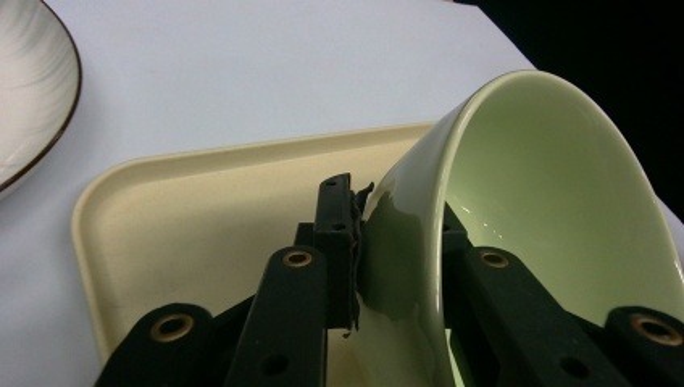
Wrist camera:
(1) What distance separates the pale green bowl seen at 533,194 from the camera?
Solution: 168 millimeters
(2) More than 100 millimeters between the camera and the cream tray seen at 200,210? Return a boolean.
Solution: true
(3) Does the point at 71,60 lie farther from the camera than the point at 654,281? Return a boolean.
Solution: true
(4) Can you tell if the point at 55,245 is more than 58 millimeters away from the camera? Return a boolean.
Solution: true
